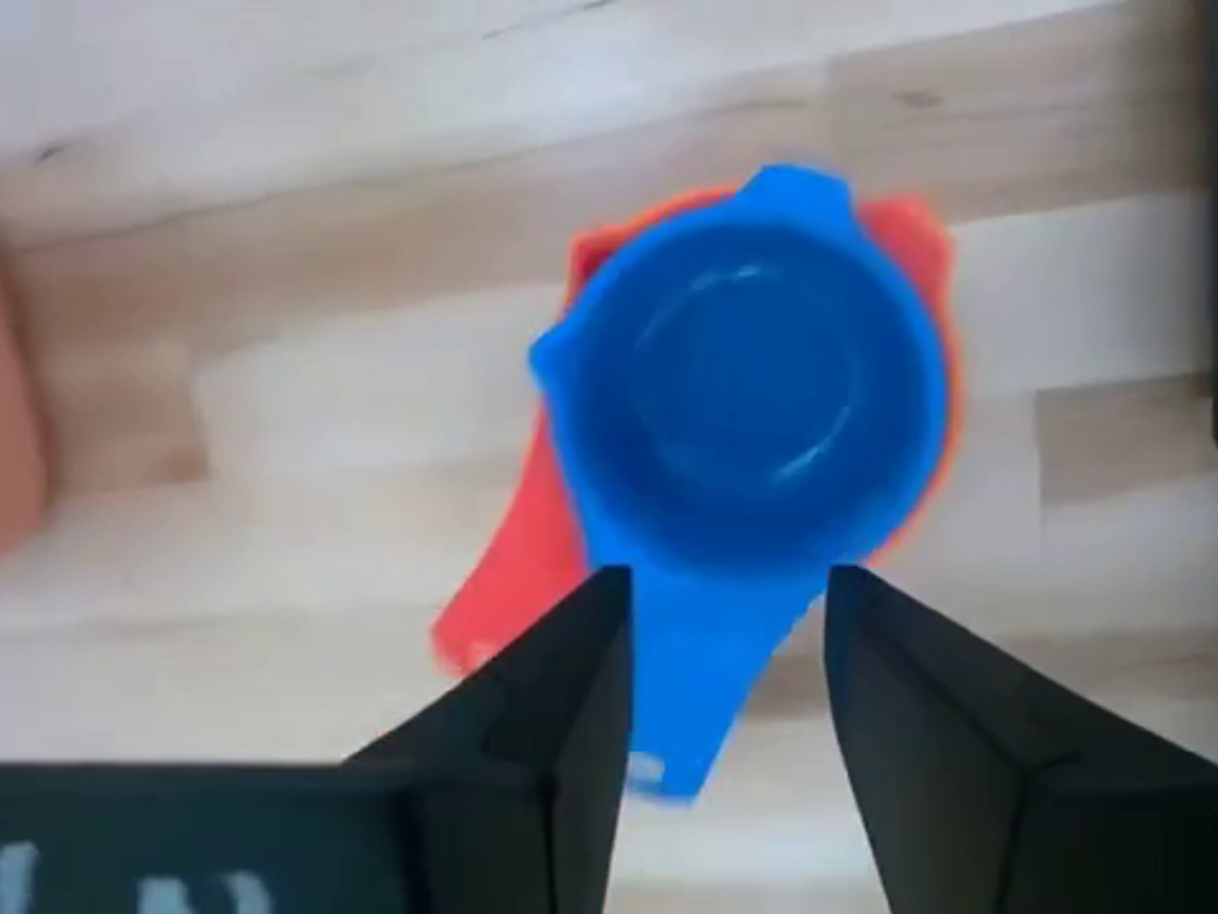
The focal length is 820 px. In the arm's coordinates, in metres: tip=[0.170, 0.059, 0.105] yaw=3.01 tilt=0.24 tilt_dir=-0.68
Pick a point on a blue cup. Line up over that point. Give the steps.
Blue cup: at (759, 394)
Where the gripper would land: (772, 481)
Offset right in the image ≈ -0.003 m
Offset up in the image ≈ 0.018 m
Image right, in the arm's axes = (cos(yaw), sin(yaw)) = (cos(3.01), sin(3.01)) = (-0.991, 0.131)
Image up, in the arm's axes = (-sin(yaw), cos(yaw)) = (-0.131, -0.991)
Move = offset right × image right + offset up × image up = -0.003 × (-0.991, 0.131) + 0.018 × (-0.131, -0.991) = (0.001, -0.018) m
Goal = tip + move = (0.170, 0.059) + (0.001, -0.018) = (0.171, 0.041) m
Distance to move = √(0.001² + (-0.018)²) = 0.018 m
Lined up before moving (within 0.02 m)? 0.018 < 0.02, so yes
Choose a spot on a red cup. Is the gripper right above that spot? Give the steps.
Red cup: at (498, 580)
Where the gripper would land: (772, 481)
Offset right in the image ≈ -0.062 m
Offset up in the image ≈ -0.027 m
Image right, in the arm's axes = (cos(yaw), sin(yaw)) = (cos(3.01), sin(3.01)) = (-0.991, 0.131)
Image up, in the arm's axes = (-sin(yaw), cos(yaw)) = (-0.131, -0.991)
Move = offset right × image right + offset up × image up = -0.062 × (-0.991, 0.131) + (-0.027) × (-0.131, -0.991) = (0.065, 0.019) m
Goal = tip + move = (0.170, 0.059) + (0.065, 0.019) = (0.235, 0.078) m
Distance to move = √(0.065² + 0.019²) = 0.068 m
Lined up (within 0.02 m)? 0.068 ≥ 0.02, so no
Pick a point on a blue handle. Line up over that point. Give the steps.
Blue handle: at (709, 702)
Where the gripper would land: (772, 481)
Offset right in the image ≈ -0.012 m
Offset up in the image ≈ -0.050 m
Image right, in the arm's axes = (cos(yaw), sin(yaw)) = (cos(3.01), sin(3.01)) = (-0.991, 0.131)
Image up, in the arm's axes = (-sin(yaw), cos(yaw)) = (-0.131, -0.991)
Move = offset right × image right + offset up × image up = -0.012 × (-0.991, 0.131) + (-0.050) × (-0.131, -0.991) = (0.018, 0.048) m
Goal = tip + move = (0.170, 0.059) + (0.018, 0.048) = (0.188, 0.107) m
Distance to move = √(0.018² + 0.048²) = 0.051 m
Lined up before moving (within 0.02 m)? 0.051 ≥ 0.02, so no
